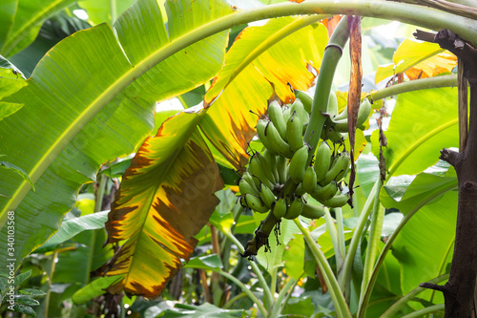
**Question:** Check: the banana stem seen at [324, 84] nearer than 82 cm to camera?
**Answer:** nope

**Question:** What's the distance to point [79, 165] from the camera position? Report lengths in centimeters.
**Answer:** 172.2 cm

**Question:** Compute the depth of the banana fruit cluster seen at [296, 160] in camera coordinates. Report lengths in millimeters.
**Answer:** 1420 mm

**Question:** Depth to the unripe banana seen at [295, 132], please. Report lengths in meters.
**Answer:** 1.464 m

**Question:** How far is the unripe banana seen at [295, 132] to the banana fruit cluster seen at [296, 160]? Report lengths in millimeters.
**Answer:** 87 mm

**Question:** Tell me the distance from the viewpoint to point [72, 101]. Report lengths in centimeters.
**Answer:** 167.9 cm

